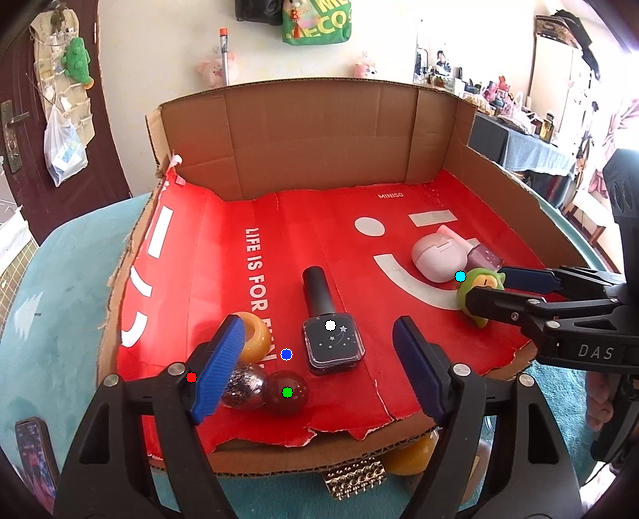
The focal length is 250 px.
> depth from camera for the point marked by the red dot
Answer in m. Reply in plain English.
From the lens, the point marked by the red dot is about 0.069m away.
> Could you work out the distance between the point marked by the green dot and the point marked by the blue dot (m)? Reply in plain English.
The point marked by the green dot and the point marked by the blue dot are 0.037m apart.
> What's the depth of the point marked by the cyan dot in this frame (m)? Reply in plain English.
The point marked by the cyan dot sits 0.198m from the camera.
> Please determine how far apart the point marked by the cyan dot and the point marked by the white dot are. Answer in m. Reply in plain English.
The distance of the point marked by the cyan dot from the point marked by the white dot is about 0.135m.
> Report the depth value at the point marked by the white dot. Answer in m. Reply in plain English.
The camera depth at the point marked by the white dot is 0.146m.
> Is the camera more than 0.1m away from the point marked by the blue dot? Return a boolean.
true
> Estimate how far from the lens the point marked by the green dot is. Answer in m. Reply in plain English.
The photo places the point marked by the green dot at a depth of 0.117m.
